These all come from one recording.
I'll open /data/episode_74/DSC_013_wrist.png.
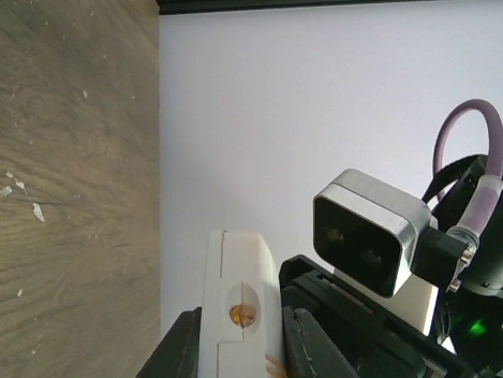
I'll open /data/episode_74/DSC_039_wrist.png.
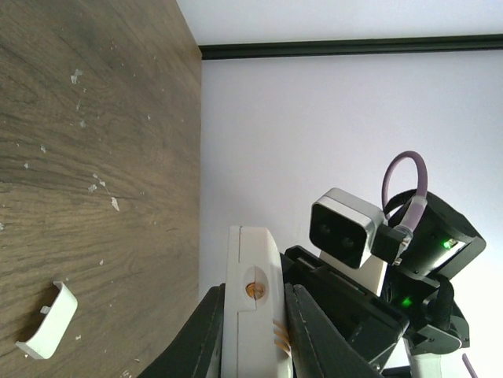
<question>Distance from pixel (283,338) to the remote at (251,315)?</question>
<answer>10 mm.</answer>
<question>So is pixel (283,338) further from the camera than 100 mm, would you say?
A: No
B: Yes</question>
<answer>A</answer>
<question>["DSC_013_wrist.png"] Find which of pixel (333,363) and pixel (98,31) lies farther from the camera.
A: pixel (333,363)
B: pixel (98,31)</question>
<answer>B</answer>
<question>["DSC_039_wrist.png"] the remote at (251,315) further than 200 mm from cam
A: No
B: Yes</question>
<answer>A</answer>
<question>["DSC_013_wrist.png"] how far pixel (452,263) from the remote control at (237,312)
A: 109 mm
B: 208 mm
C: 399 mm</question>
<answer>A</answer>
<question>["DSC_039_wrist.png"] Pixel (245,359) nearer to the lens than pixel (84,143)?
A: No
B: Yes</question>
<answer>B</answer>
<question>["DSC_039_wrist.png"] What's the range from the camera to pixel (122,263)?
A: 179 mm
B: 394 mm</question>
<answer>B</answer>
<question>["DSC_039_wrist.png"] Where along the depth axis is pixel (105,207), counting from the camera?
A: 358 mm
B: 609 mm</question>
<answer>A</answer>
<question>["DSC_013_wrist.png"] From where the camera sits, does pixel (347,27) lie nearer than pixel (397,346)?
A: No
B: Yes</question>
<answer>A</answer>
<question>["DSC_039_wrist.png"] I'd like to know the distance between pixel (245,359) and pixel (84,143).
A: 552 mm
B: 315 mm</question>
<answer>B</answer>
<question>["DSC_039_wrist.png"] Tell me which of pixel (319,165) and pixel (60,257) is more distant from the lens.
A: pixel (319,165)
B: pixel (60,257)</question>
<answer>A</answer>
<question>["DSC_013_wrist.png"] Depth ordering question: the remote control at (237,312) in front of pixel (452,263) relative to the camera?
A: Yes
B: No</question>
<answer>A</answer>
